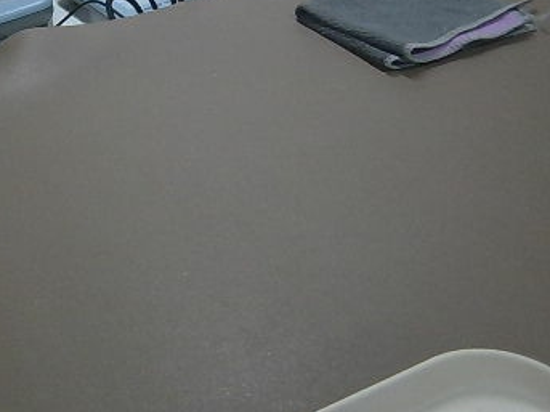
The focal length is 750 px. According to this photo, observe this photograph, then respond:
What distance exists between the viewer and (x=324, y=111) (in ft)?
1.465

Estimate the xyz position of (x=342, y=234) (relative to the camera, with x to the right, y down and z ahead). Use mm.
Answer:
(31, 13, 355)

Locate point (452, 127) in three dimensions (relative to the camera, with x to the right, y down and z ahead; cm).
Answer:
(9.8, -4.4, 42.4)

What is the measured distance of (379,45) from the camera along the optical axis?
1.615ft

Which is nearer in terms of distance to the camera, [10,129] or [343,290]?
[343,290]

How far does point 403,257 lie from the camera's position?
13.44 inches

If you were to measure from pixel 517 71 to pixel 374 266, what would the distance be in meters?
0.205

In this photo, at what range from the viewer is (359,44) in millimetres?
504

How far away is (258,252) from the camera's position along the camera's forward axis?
1.139 ft

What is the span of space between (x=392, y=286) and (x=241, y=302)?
0.064 meters

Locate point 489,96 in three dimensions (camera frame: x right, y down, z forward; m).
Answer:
(0.125, -0.064, 0.450)

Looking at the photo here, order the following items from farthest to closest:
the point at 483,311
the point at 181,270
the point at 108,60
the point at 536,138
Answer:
the point at 108,60 → the point at 536,138 → the point at 181,270 → the point at 483,311

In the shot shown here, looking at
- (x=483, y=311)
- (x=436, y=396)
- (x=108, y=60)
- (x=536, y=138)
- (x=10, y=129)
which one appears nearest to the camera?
(x=436, y=396)

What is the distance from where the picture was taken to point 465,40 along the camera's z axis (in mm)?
492

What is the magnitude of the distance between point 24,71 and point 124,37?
8.1 cm

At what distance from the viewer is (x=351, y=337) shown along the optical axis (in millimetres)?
305

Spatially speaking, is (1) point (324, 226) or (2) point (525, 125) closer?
(1) point (324, 226)

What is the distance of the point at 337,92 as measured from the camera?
1.521 ft

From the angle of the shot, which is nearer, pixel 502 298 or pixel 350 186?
pixel 502 298

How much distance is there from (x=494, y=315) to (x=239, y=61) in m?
0.264

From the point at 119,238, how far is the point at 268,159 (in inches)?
3.79

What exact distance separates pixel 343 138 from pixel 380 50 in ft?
0.325

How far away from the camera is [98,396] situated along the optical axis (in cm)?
28.5
